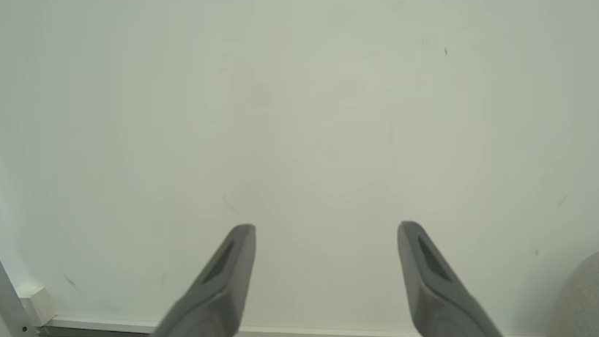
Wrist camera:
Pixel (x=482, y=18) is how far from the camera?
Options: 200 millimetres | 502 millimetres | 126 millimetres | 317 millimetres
502 millimetres
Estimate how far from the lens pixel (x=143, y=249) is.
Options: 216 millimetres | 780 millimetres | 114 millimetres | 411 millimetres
780 millimetres
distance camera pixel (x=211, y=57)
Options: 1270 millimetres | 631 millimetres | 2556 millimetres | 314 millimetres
631 millimetres
